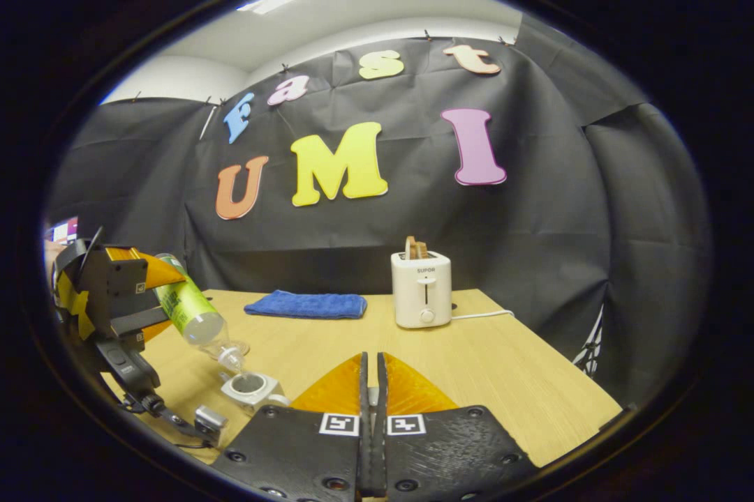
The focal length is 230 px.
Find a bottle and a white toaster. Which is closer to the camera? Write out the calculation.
Bottle: pixel (180, 305), depth ≈ 19.2 cm
White toaster: pixel (422, 276), depth ≈ 46.6 cm
Depths: 19.2 < 46.6
Answer: bottle
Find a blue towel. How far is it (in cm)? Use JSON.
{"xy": [282, 304], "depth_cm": 66.8}
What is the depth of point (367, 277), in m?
0.783
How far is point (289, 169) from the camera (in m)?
0.788
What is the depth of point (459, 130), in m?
0.550
